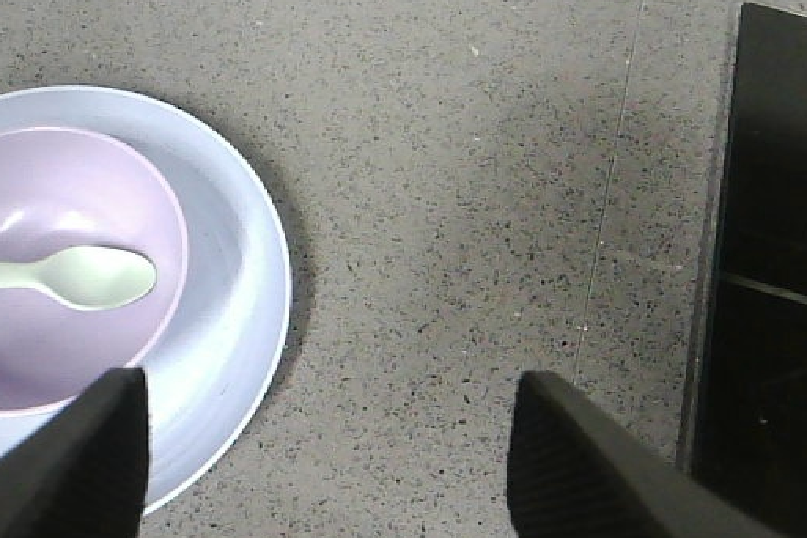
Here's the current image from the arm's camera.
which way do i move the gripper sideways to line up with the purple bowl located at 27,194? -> left
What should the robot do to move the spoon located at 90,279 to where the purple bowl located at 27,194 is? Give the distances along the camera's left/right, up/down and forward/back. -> left by 0.036 metres, then up by 0.043 metres, then forward by 0.015 metres
